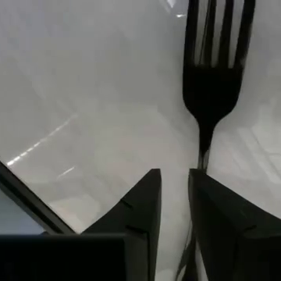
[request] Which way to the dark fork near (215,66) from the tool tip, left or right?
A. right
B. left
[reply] A
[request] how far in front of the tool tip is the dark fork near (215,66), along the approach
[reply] 0.5in
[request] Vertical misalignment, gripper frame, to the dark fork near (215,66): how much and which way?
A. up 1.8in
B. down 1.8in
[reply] A
